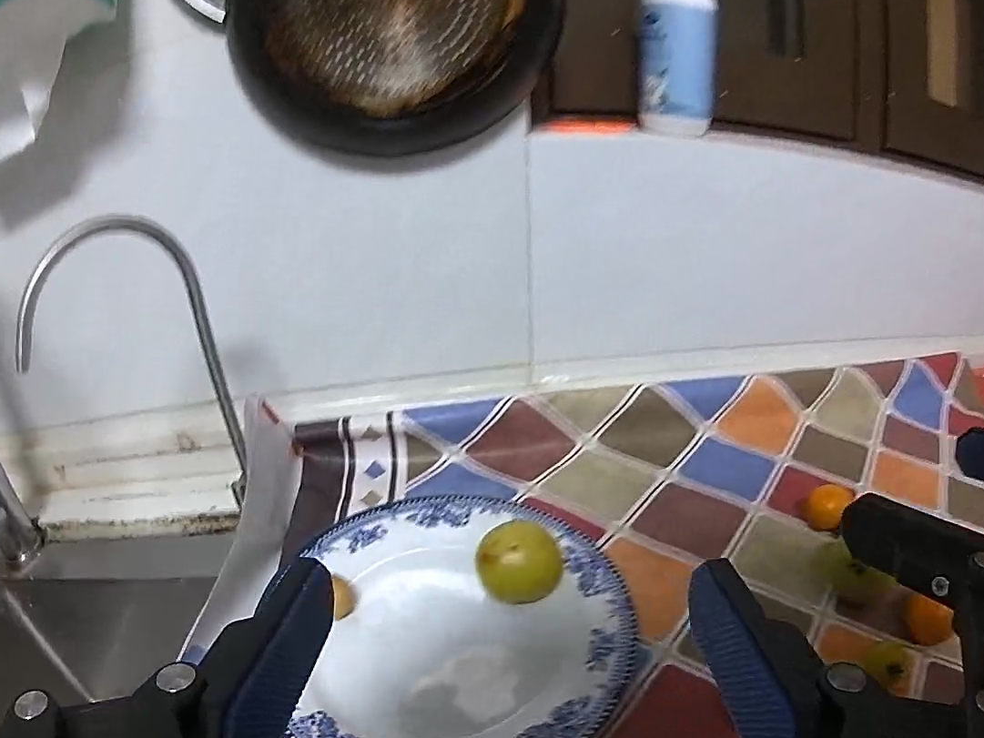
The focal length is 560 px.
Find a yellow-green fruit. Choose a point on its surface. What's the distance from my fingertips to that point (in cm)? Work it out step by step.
Where the fingertips would meet: pixel (508, 564), depth ≈ 13.1 cm
Yellow-green fruit: pixel (519, 561), depth ≈ 30.0 cm
Ahead = object depth − fingertip depth = 30.0 − 13.1 = 16.9 cm
Right of the fingertips ≈ 0.6 cm
Down from the fingertips ≈ 4.4 cm
Total distance = √(ahead² + right² + down²) = √(16.9² + 0.6² + 4.4²) = 17.5 cm
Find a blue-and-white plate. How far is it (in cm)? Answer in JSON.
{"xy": [443, 692], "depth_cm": 26.6}
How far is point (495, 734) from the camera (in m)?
0.241
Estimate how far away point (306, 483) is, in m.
0.422
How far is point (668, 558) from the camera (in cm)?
34.9
